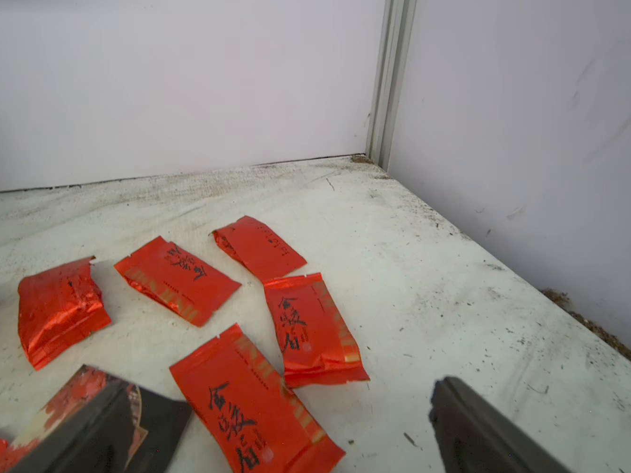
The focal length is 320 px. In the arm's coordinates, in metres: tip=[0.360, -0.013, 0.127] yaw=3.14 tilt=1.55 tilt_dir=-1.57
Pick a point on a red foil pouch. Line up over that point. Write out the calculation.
Red foil pouch: at (321, 354)
Where the gripper would land: below the image
Error right in the image ≈ 0.027 m
Error up in the image ≈ 0.089 m
Image right, in the arm's axes = (cos(yaw), sin(yaw)) = (cos(3.14), sin(3.14)) = (-1.000, 0.002)
Image up, in the arm's axes = (-sin(yaw), cos(yaw)) = (-0.002, -1.000)
Move = error right × image right + error up × image up = 0.027 × (-1.000, 0.002) + 0.089 × (-0.002, -1.000) = (-0.027, -0.089) m
Target = tip + move = (0.360, -0.013) + (-0.027, -0.089) = (0.333, -0.102) m
Distance to move = √((-0.027)² + (-0.089)²) = 0.093 m
Lined up before moving (within 0.02 m)? 0.093 ≥ 0.02, so no
